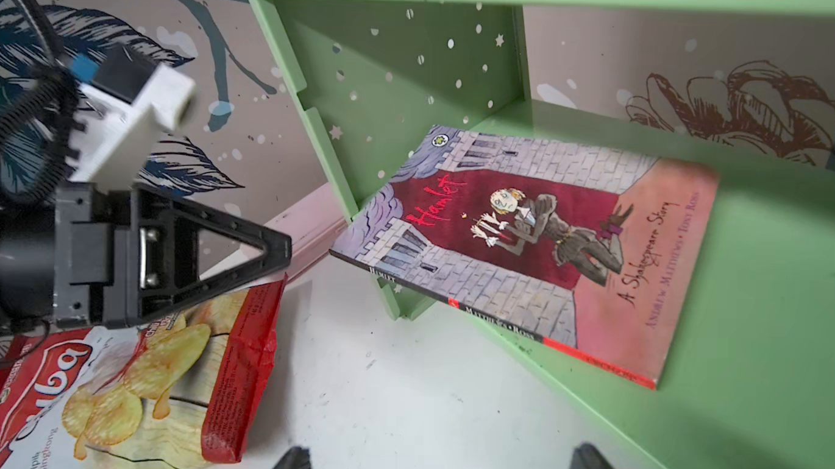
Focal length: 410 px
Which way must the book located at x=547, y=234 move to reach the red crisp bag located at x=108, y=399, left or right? left
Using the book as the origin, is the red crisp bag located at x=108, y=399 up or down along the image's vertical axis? down
